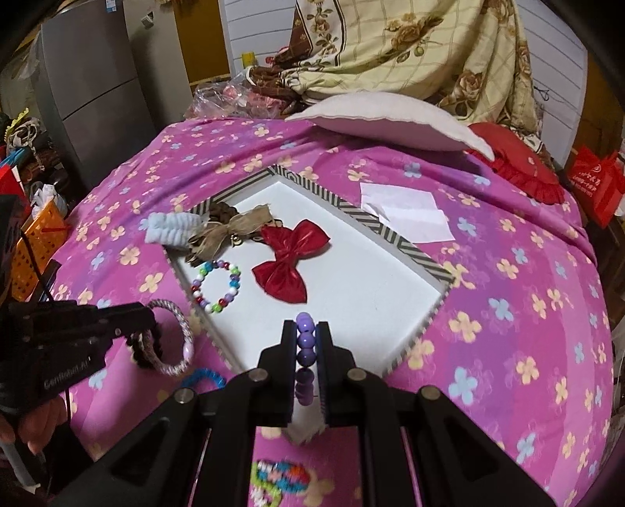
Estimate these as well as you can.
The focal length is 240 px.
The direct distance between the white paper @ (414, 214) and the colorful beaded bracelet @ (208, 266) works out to 12.0 inches.
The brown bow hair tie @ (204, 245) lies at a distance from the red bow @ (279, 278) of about 4.3 inches.
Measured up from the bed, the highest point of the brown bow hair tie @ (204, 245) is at 1.5 inches.
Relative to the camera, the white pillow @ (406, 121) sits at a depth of 14.0 inches.
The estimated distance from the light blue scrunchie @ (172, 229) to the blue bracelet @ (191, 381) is 7.5 inches.
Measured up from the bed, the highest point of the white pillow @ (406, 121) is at 4.7 inches.
